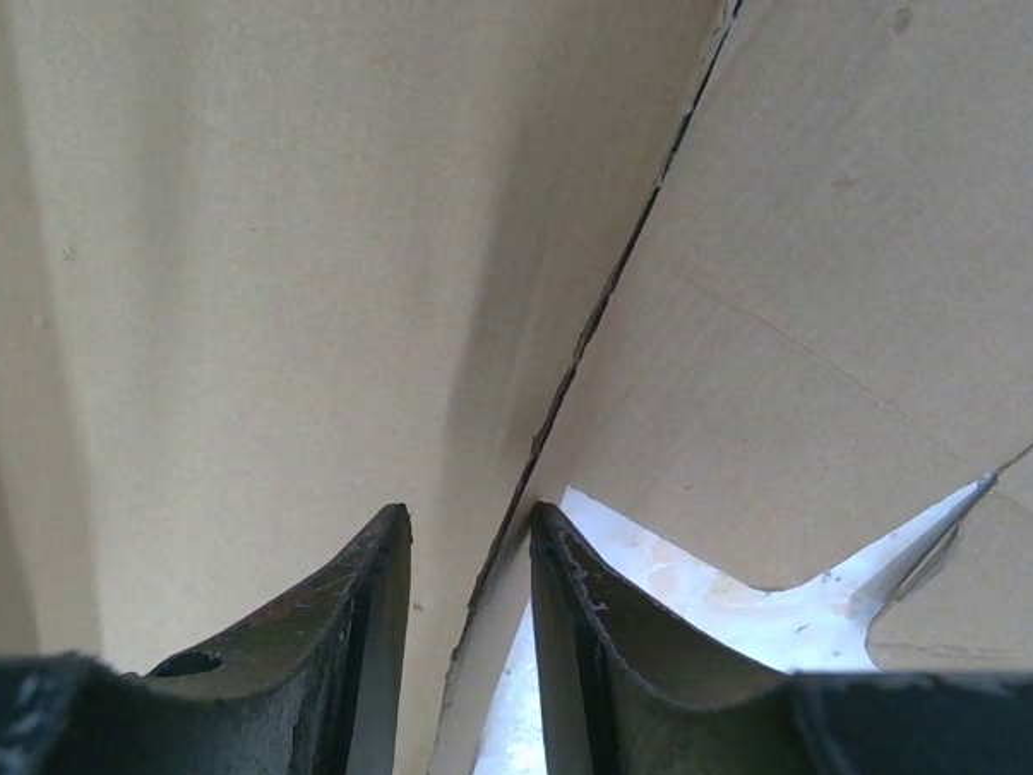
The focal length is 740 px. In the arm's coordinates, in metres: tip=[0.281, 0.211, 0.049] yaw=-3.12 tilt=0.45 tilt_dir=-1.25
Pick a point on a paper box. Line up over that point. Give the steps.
Paper box: pixel (191, 258)
Where the gripper would land: (489, 448)
Offset right in the picture ≈ -0.065 m
Offset up in the picture ≈ 0.044 m
Picture right, in the arm's axes = (cos(yaw), sin(yaw)) = (cos(-3.12), sin(-3.12)) = (-1.000, -0.022)
Picture up, in the arm's axes = (-sin(yaw), cos(yaw)) = (0.022, -1.000)
Move = offset right × picture right + offset up × picture up = -0.065 × (-1.000, -0.022) + 0.044 × (0.022, -1.000) = (0.066, -0.043) m
New position = tip + move = (0.281, 0.211) + (0.066, -0.043) = (0.347, 0.168) m
Length of the move = √(0.066² + (-0.043)²) = 0.079 m
Lined up already (within 0.02 m)? 0.079 ≥ 0.02, so no
